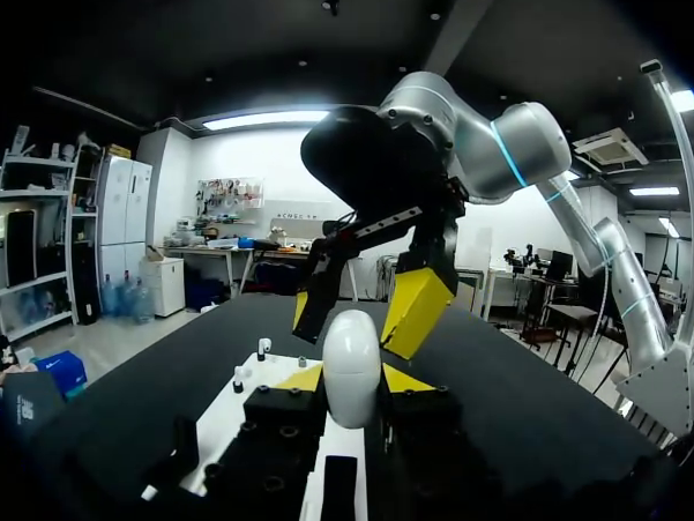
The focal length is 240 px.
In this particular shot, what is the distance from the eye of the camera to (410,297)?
10.2cm

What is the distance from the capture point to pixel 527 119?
189mm

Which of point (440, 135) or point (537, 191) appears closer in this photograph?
point (440, 135)

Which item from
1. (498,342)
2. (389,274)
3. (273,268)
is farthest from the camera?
(273,268)

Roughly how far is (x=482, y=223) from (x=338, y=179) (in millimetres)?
3455

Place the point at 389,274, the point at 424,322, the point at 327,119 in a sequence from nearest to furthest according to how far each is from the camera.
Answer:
1. the point at 424,322
2. the point at 327,119
3. the point at 389,274

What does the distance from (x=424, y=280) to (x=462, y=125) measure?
0.26 m

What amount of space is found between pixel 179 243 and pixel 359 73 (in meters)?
3.21

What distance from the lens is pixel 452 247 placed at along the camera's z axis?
0.12m

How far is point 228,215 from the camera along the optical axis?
3.10m

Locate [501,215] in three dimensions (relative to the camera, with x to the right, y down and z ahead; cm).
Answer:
(225.0, -69.4, 301.3)

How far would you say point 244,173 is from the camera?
121.59 inches

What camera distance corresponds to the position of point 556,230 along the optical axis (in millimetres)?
2984

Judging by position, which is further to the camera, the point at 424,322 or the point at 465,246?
the point at 465,246

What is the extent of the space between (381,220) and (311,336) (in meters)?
0.10

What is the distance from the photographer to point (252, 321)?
1.532 ft

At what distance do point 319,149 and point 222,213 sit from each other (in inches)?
137.10

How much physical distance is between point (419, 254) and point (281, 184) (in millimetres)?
3280

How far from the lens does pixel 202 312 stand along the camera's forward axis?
2113mm

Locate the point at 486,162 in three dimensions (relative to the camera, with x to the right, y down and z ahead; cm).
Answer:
(16.8, -12.3, 24.5)

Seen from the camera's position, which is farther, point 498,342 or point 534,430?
point 498,342

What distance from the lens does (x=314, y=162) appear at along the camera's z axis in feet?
0.56

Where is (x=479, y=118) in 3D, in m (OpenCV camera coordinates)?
(0.169, -0.188, 0.243)
